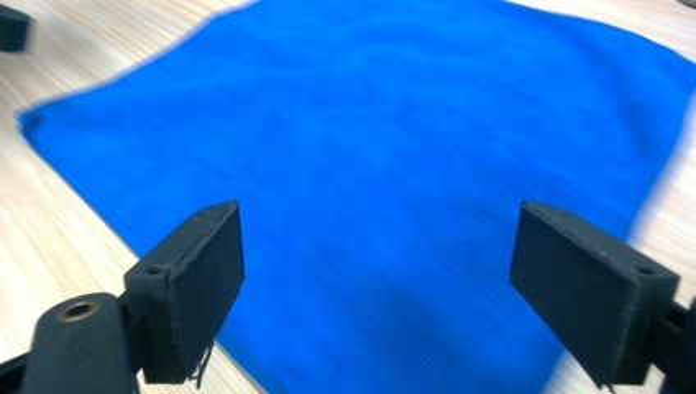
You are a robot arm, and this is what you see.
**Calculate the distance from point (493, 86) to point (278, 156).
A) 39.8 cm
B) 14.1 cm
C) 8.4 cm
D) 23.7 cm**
B)

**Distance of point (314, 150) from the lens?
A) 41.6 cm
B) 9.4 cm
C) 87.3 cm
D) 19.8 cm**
D)

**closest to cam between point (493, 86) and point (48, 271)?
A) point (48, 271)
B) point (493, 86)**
A)

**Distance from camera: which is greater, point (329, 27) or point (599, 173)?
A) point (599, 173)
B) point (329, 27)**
B)

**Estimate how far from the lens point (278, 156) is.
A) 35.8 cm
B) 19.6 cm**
B)

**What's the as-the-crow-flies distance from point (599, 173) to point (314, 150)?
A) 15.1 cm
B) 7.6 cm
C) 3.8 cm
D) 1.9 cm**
A)

